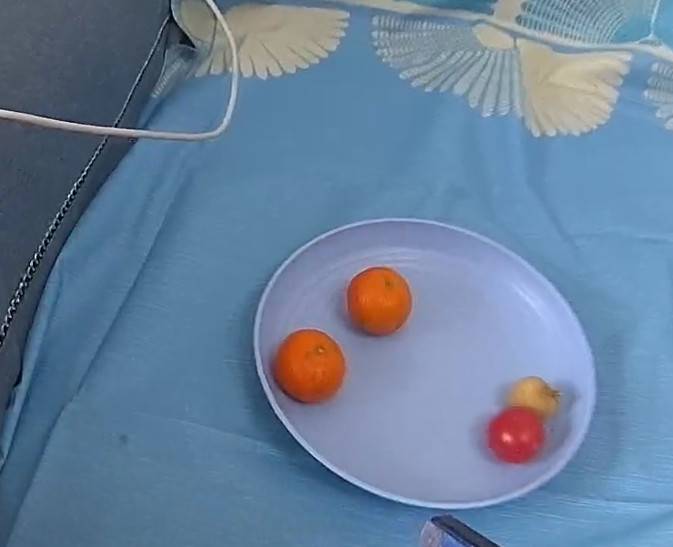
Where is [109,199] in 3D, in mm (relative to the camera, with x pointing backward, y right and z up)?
(-439, -151, 52)

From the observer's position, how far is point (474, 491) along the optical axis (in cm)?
32.8

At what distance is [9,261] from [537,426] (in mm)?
294

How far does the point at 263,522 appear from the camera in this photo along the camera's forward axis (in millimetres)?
308

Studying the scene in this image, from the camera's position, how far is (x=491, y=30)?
0.63 meters

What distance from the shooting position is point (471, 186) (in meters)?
0.49

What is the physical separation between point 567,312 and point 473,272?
66 millimetres

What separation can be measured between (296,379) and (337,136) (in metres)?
0.24

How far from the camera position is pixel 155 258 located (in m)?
0.42

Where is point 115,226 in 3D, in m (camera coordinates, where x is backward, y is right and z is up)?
(-0.430, -0.144, 0.033)

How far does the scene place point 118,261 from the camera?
1.365 ft

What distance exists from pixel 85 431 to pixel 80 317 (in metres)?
0.08

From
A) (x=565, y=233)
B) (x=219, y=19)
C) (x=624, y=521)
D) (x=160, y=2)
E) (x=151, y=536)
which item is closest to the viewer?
(x=151, y=536)

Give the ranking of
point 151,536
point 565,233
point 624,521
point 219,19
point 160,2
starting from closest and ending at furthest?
point 151,536 → point 624,521 → point 565,233 → point 160,2 → point 219,19

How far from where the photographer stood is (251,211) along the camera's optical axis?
457 mm

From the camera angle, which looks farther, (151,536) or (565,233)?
(565,233)

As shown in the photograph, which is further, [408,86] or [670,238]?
[408,86]

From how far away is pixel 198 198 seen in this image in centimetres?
46.1

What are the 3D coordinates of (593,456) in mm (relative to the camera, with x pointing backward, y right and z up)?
(-355, 149, -97)

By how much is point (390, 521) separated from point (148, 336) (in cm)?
17.3

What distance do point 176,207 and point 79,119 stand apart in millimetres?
92

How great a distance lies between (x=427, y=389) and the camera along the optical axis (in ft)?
1.22

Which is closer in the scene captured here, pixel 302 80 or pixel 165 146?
pixel 165 146
